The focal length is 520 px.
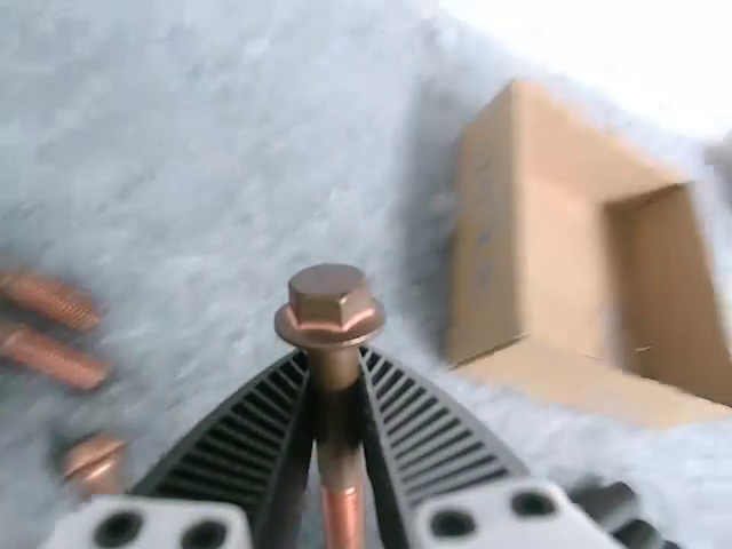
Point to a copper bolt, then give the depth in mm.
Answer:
(332,331), 103 mm

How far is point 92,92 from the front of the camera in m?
0.215

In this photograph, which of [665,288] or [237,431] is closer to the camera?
[237,431]

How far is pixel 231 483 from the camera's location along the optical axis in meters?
0.086

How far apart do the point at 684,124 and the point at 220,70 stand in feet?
1.373

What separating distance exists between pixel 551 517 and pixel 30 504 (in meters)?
0.151

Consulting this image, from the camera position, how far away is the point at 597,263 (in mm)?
340

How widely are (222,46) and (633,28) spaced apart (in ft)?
1.010

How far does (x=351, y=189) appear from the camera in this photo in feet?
0.865

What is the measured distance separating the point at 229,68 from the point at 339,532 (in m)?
0.219

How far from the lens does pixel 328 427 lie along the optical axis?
0.381 ft

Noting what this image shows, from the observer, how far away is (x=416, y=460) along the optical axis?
88mm

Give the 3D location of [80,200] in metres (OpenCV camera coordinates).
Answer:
(-0.107, -0.027, 0.194)

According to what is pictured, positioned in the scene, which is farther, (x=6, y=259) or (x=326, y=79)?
(x=326, y=79)

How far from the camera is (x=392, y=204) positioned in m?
0.274

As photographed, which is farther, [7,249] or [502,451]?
[7,249]

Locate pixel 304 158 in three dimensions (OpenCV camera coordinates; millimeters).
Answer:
(-31, -58, 257)

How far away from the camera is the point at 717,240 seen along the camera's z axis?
432 mm
